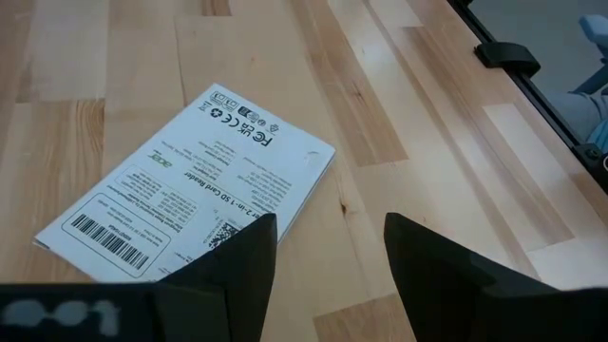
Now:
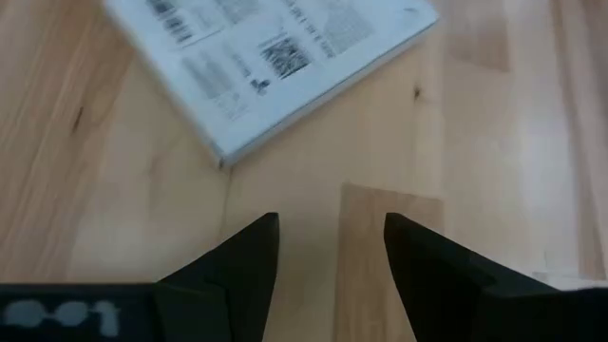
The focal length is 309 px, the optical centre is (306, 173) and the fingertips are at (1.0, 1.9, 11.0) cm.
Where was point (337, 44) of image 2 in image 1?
[265, 210]
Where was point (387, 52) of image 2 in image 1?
[309, 192]
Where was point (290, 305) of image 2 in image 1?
out of view
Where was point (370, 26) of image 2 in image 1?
[286, 182]
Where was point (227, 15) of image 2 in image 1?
[171, 228]
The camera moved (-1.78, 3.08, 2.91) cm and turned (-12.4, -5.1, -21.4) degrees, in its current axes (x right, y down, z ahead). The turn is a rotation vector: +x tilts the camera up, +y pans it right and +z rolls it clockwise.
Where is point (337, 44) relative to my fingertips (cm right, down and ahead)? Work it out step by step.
In image 1: (265, 210)
Lens distortion: small
Without the rotation = (265, 210) rotated by (12.4, 5.1, 21.4) degrees = (294, 132)
Shift in y = 132 − 44 = 88 px
Pixels from centre = 132 − 173 = -41 px
Depth = (focal length × move down − pixels from centre × move ahead) ÷ shift = (309 × 3.08 − (-41) × 2.91) ÷ 88 = (951.72 − (-119.31)) ÷ 88 = 1071.03 ÷ 88 = 12.2 cm
Right of the camera = (x − centre x) × depth ÷ focal length = (337 − 306) × 12.2 ÷ 309 = 1.2 cm
Down from the camera = (y − centre y) × depth ÷ focal length = (44 − 173) × 12.2 ÷ 309 = -5.1 cm
From the fingertips = (right, down, depth) − fingertips = (1.2, -5.1, 12.2) − (1.0, 1.9, 11.0) = (0.2, -7.0, 1.2) cm
Between the fingers? no
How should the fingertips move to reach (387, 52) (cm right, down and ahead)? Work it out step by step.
In image 1: (309, 192)
Lens distortion: small
Without the rotation = (309, 192) rotated by (12.4, 5.1, 21.4) degrees = (341, 131)
Shift in y = 131 − 52 = 79 px
Pixels from centre = 131 − 173 = -42 px
Depth = (focal length × move down − pixels from centre × move ahead) ÷ shift = (309 × 3.08 − (-42) × 2.91) ÷ 79 = (951.72 − (-122.22)) ÷ 79 = 1073.94 ÷ 79 = 13.6 cm
Right of the camera = (x − centre x) × depth ÷ focal length = (387 − 306) × 13.6 ÷ 309 = 3.6 cm
Down from the camera = (y − centre y) × depth ÷ focal length = (52 − 173) × 13.6 ÷ 309 = -5.3 cm
From the fingertips = (right, down, depth) − fingertips = (3.6, -5.3, 13.6) − (1.0, 1.9, 11.0) = (2.6, -7.2, 2.6) cm
Between the fingers? no
